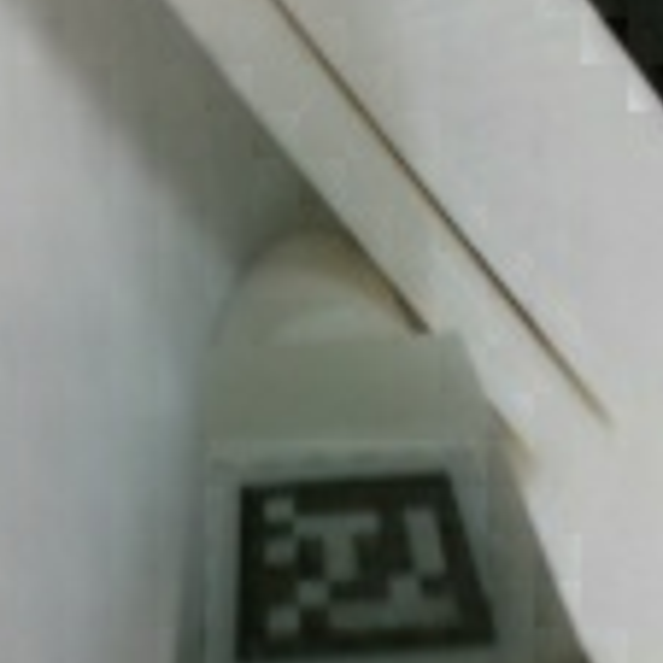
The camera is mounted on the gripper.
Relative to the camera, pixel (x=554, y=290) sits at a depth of 114 mm.
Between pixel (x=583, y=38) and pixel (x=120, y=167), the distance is 64 mm.
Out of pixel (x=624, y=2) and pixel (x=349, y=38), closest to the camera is pixel (x=349, y=38).
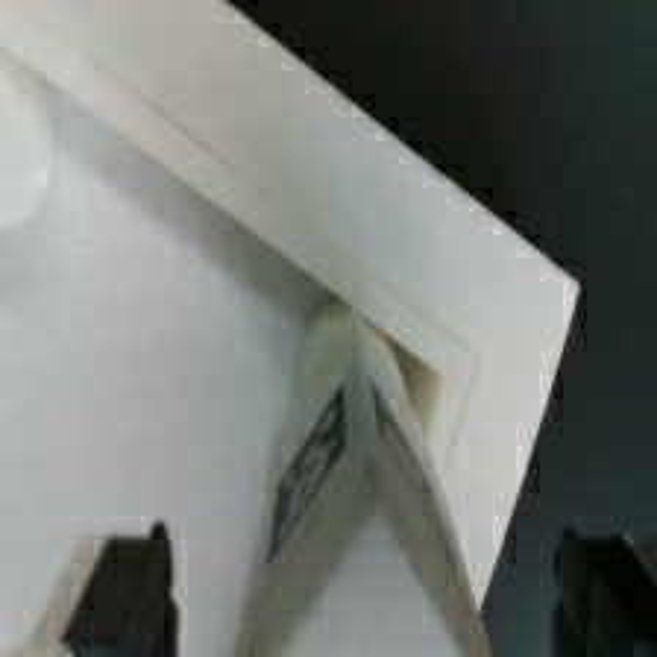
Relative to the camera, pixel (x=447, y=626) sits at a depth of 61 mm.
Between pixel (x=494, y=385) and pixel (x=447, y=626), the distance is 72 mm.
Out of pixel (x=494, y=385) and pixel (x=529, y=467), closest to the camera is pixel (x=494, y=385).
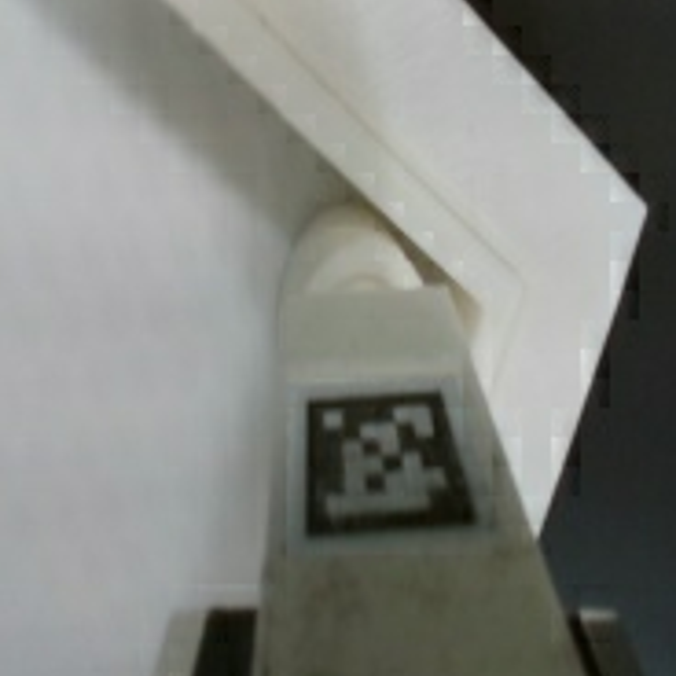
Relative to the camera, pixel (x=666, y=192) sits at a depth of 153 mm.
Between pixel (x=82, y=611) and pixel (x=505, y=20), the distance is 132 mm.
